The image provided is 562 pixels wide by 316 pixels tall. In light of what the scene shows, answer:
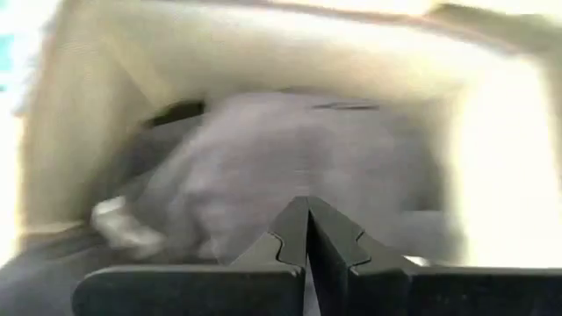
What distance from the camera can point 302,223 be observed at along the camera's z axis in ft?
0.260

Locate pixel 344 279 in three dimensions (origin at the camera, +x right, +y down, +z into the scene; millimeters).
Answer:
(13, 26, 62)

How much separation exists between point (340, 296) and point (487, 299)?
35 mm

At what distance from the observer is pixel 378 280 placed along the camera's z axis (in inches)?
1.85

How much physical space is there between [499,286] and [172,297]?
4.0 centimetres

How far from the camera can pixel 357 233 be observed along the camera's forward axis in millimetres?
73

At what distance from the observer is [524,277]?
0.113 ft

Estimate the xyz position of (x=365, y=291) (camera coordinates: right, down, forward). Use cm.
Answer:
(1.5, 2.4, 5.1)

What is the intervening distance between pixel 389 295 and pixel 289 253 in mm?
25

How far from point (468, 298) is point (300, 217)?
0.169 feet

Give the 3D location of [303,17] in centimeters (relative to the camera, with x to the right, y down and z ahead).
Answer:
(1.3, -9.2, 18.3)

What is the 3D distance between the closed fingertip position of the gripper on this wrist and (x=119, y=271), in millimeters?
81

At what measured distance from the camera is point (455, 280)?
34 millimetres

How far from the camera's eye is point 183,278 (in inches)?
1.33

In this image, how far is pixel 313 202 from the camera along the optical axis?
0.098 metres

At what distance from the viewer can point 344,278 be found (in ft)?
0.202

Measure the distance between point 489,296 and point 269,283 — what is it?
0.028 m

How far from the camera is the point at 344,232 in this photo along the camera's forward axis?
0.073 metres

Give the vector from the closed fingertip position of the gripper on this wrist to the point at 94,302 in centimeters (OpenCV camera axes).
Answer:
(-3.3, -0.2, -7.5)
